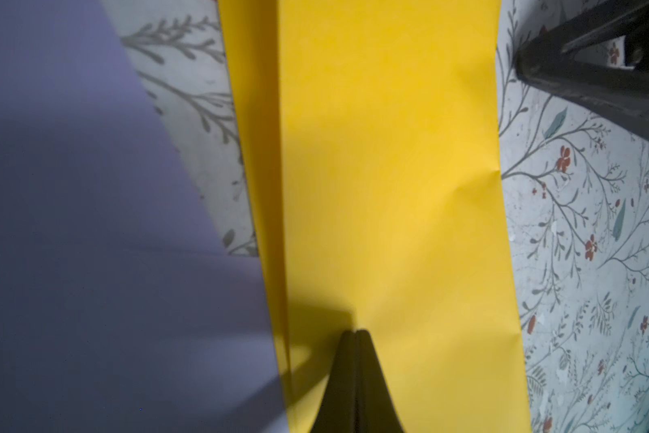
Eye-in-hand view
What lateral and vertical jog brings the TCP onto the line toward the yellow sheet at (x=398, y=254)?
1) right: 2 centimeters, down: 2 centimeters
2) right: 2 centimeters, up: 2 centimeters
2)
